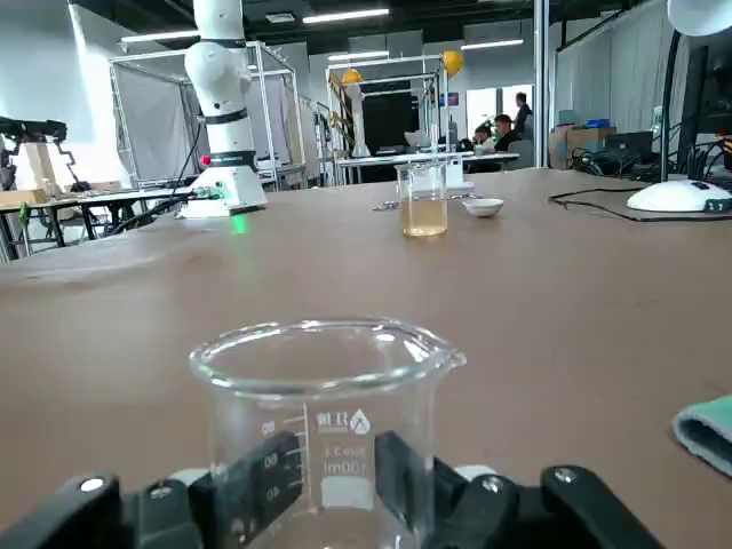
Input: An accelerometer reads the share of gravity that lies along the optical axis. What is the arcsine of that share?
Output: about 16°
